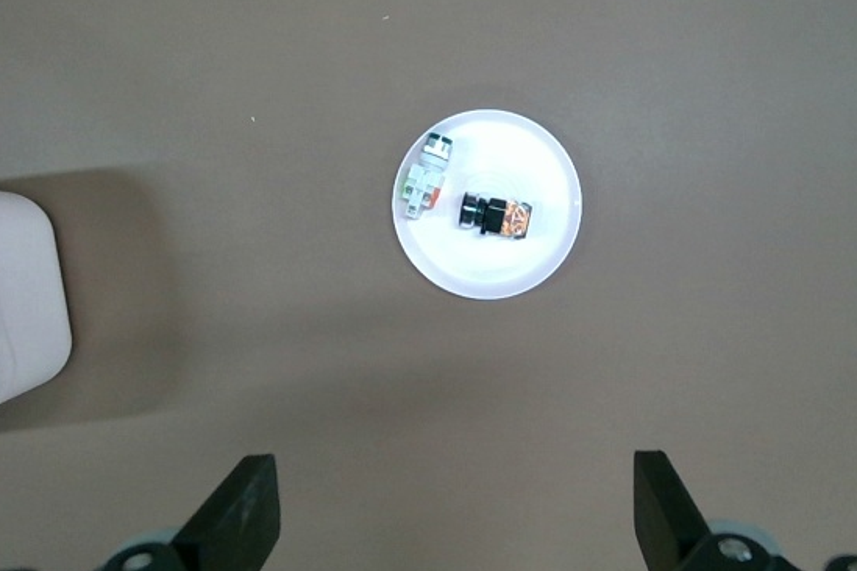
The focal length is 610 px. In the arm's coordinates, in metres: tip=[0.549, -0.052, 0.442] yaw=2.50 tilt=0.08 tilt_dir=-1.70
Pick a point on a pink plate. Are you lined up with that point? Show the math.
Pink plate: pixel (492, 270)
Going straight down, the gripper lands at: (498, 283)
Offset right in the image ≈ -0.006 m
Offset up in the image ≈ 0.013 m
Image right, in the arm's axes = (cos(yaw), sin(yaw)) = (cos(2.50), sin(2.50)) = (-0.801, 0.598)
Image up, in the arm's axes = (-sin(yaw), cos(yaw)) = (-0.598, -0.801)
Move = offset right × image right + offset up × image up = -0.006 × (-0.801, 0.598) + 0.013 × (-0.598, -0.801) = (-0.003, -0.014) m
Target = tip + move = (0.549, -0.052) + (-0.003, -0.014) = (0.546, -0.066) m
Distance to move = √((-0.003)² + (-0.014)²) = 0.014 m
Lined up (within 0.02 m)? 0.014 < 0.02, so yes
